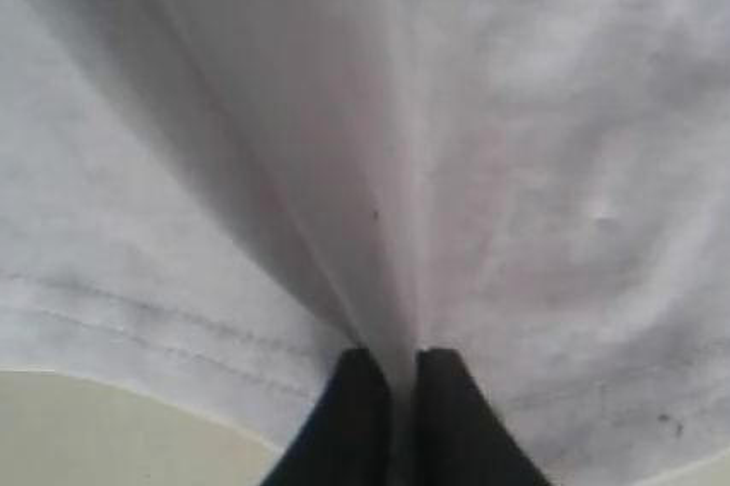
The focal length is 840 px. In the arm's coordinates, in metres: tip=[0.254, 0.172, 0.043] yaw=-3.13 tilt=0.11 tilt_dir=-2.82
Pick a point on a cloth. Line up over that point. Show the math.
Cloth: pixel (554, 91)
Going straight down, the gripper lands at: (374, 275)
Offset right in the image ~ 0.032 m
Offset up in the image ~ 0.038 m
Image right, in the arm's axes = (cos(yaw), sin(yaw)) = (cos(-3.13), sin(-3.13)) = (-1.000, -0.012)
Image up, in the arm's axes = (-sin(yaw), cos(yaw)) = (0.012, -1.000)
Move = offset right * image right + offset up * image up = 0.032 * (-1.000, -0.012) + 0.038 * (0.012, -1.000) = (-0.032, -0.038) m
Goal = tip + move = (0.254, 0.172) + (-0.032, -0.038) = (0.222, 0.134) m
Distance to move = sqrt((-0.032)**2 + (-0.038)**2) = 0.050 m
Lined up already (within 0.02 m)? 0.050 >= 0.02, so no
